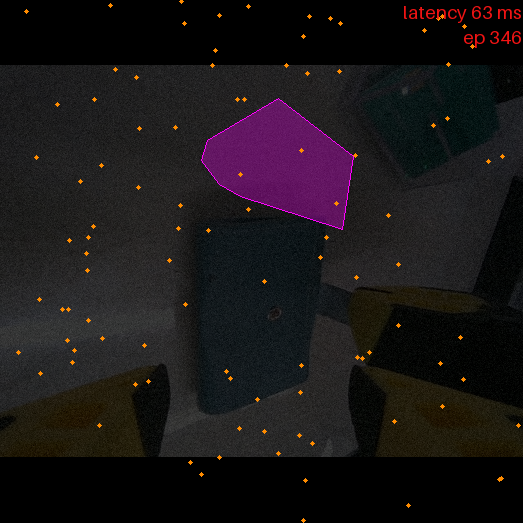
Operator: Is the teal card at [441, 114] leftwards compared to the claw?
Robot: no
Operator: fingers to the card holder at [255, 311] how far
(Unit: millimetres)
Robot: 72 mm
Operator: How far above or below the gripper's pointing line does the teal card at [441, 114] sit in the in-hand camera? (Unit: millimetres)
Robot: 68 mm up
